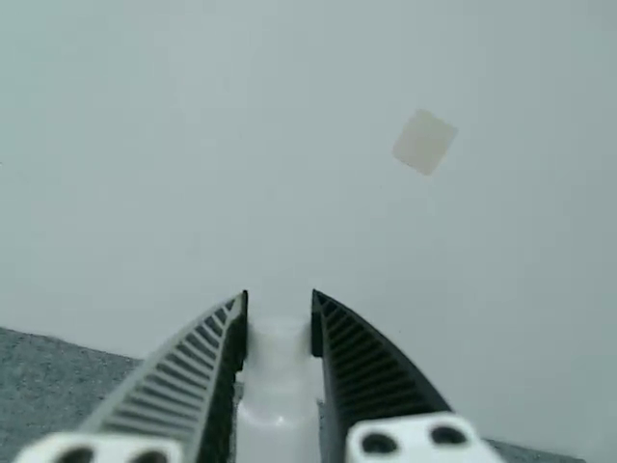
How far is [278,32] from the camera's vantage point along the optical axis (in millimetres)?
427

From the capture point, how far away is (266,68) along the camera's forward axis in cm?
43.6

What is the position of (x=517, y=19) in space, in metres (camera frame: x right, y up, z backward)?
(0.215, 0.220, -0.448)

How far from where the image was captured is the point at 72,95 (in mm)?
429

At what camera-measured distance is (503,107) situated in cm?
47.1

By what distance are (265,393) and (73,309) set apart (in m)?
0.44

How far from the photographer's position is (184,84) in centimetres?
43.4

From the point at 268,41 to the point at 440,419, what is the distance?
422 mm

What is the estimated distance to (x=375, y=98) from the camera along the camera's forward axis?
1.496ft

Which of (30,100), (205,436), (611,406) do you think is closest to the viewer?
(205,436)

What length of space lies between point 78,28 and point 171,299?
0.29m

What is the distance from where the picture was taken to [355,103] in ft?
1.49

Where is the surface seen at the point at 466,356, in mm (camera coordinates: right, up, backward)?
(208, -160, -572)

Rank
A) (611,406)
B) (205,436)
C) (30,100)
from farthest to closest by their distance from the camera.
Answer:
1. (611,406)
2. (30,100)
3. (205,436)

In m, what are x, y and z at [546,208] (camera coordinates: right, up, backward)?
(0.274, 0.030, -0.502)

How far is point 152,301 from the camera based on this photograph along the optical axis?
50.1 cm

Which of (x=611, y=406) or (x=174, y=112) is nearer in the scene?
(x=174, y=112)

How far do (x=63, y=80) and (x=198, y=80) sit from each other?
129 millimetres

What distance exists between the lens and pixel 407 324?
548 millimetres

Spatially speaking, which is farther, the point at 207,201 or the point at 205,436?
the point at 207,201

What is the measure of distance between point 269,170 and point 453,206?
0.701 feet

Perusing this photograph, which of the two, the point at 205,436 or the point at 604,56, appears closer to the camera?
the point at 205,436

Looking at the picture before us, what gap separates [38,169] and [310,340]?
431 mm
